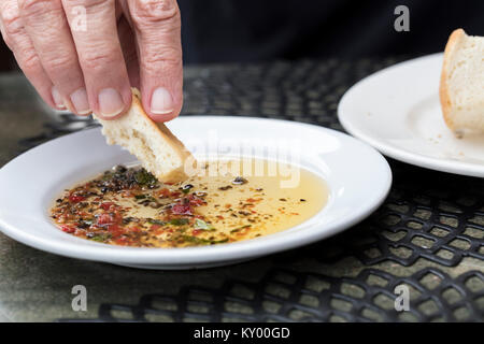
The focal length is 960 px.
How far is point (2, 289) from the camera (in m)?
0.345
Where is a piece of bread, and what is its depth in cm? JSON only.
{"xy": [148, 142], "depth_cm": 40.2}
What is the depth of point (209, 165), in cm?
43.6
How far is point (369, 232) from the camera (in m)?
0.369
